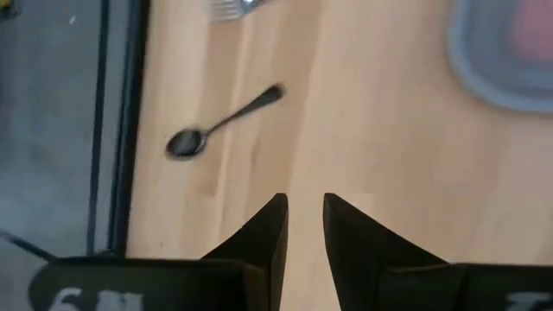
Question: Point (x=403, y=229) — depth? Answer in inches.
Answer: ~11.1 inches.

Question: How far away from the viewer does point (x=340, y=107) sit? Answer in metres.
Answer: ~0.297 metres.

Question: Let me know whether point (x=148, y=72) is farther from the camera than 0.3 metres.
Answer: Yep.

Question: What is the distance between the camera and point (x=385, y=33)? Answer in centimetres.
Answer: ~27.5 centimetres.

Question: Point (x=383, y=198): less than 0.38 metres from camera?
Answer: Yep.

